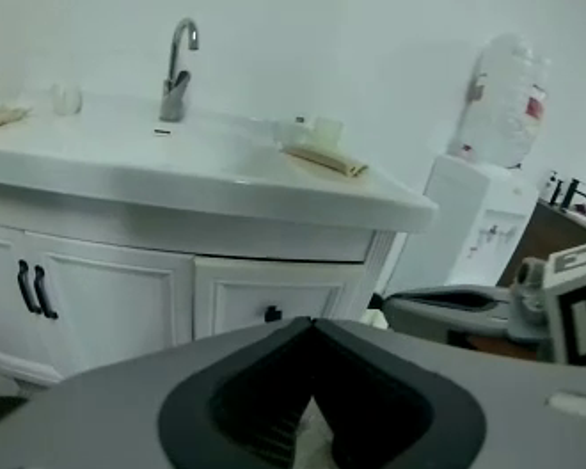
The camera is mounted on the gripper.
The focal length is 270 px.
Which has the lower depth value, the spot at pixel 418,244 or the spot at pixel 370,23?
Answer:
The spot at pixel 370,23
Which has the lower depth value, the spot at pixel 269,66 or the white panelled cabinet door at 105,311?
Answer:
The white panelled cabinet door at 105,311
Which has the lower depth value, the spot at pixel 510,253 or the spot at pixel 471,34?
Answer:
The spot at pixel 471,34
